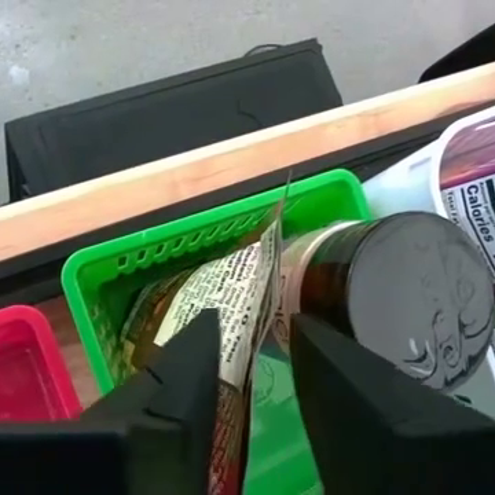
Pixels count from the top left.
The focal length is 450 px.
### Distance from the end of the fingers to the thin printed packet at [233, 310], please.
0.8 centimetres.

